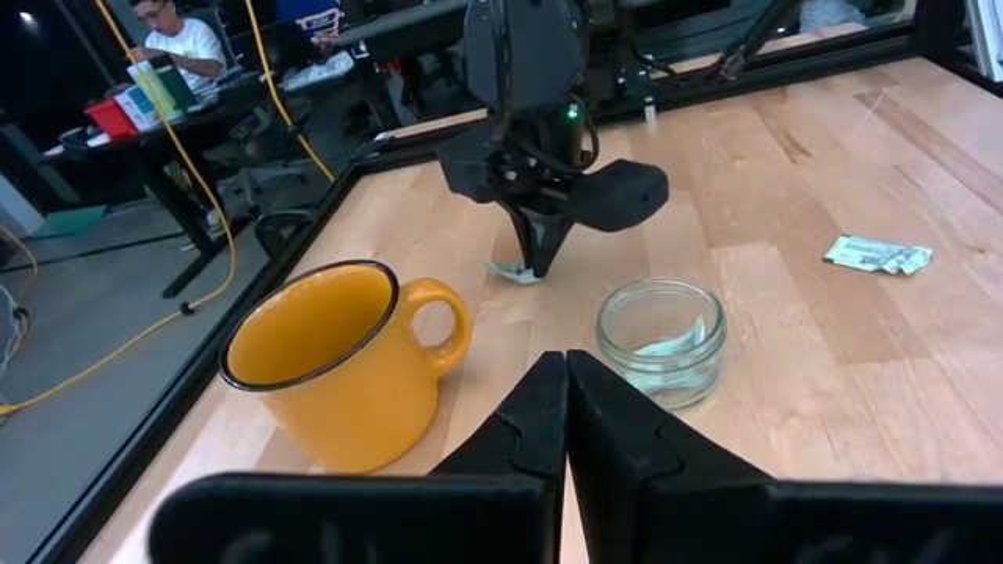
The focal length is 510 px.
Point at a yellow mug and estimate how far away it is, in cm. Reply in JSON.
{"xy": [347, 321], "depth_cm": 35.1}
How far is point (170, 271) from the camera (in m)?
2.978
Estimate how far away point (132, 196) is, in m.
4.078
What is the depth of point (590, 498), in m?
0.083
